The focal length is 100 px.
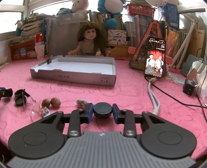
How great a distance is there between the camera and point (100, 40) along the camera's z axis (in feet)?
1.654

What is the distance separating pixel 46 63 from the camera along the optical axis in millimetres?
385

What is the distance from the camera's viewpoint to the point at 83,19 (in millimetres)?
541

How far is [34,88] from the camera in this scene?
9.19 inches

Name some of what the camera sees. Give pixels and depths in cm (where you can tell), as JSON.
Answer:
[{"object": "black charger", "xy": [188, 88]}, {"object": "clear cup", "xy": [34, 107]}, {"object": "small binder clip", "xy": [50, 60], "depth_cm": 39.8}, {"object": "doll", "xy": [89, 41], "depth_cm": 50.2}, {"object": "phone", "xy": [154, 60], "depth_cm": 34.0}]

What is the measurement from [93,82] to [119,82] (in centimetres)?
8.6

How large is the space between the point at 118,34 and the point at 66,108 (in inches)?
21.42

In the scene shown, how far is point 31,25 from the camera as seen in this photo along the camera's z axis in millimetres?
471

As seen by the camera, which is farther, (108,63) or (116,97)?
(108,63)

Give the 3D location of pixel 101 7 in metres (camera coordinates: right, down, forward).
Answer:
(-0.009, -0.504, 0.504)

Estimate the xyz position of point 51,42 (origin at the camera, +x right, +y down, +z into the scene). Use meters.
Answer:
(-0.360, -0.285, 0.570)

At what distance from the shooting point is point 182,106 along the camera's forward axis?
0.645 ft

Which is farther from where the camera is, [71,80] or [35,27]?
[35,27]

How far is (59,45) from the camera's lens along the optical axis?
1.908 feet

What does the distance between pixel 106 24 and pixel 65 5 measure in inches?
18.81

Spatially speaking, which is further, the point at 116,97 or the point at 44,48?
the point at 44,48

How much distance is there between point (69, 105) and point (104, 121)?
0.082 meters

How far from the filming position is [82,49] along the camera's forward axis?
532mm
